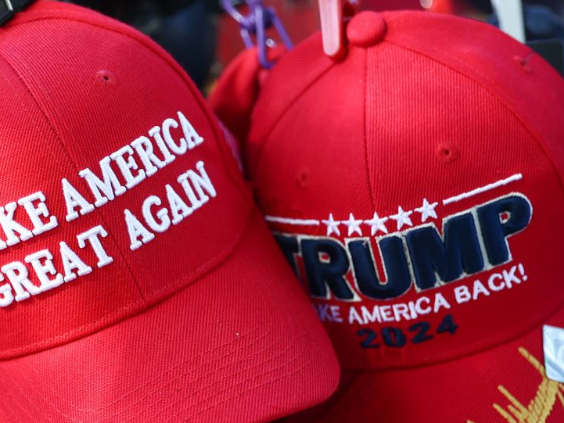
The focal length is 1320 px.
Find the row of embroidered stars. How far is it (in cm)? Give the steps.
Pixel: (380, 221)
Edge pixels: (326, 229), (436, 211)
Span in pixels = sqrt((436 - 326)**2 + (229 - 211)**2) = 111 px
Physical span ~ 5.3 cm
Depth = focal length * physical span / span in pixels = 1320 * 5.3 / 111 = 63.0 cm
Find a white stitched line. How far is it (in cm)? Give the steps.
Pixel: (483, 189)
Edge pixels: (442, 202), (522, 175)
Span in pixels = sqrt((522 - 442)**2 + (202 - 175)**2) = 84 px
Physical span ~ 4.1 cm
Depth = focal length * physical span / span in pixels = 1320 * 4.1 / 84 = 64.4 cm
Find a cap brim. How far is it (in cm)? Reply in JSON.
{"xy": [160, 381], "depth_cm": 61.0}
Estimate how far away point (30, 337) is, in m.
0.62
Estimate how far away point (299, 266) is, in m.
0.66
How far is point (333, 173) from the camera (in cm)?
63.6
